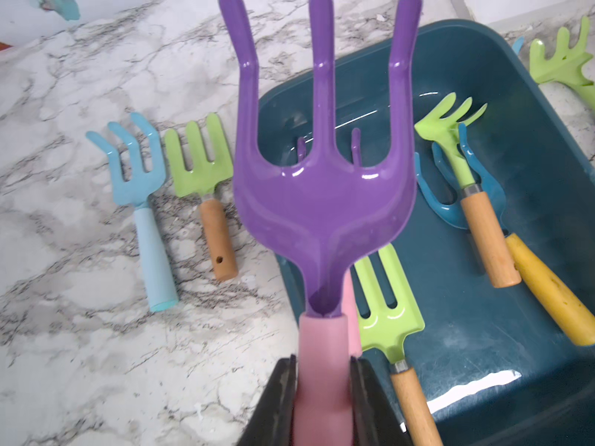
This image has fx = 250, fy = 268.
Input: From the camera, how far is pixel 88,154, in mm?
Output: 327 mm.
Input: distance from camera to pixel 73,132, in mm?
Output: 337 mm.
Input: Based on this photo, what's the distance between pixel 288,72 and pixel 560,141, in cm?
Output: 27.9 cm.
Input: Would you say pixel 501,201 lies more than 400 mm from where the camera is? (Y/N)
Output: N.
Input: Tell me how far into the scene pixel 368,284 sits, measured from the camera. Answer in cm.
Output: 23.1 cm.
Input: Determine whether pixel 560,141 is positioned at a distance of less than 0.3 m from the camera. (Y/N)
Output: Y.
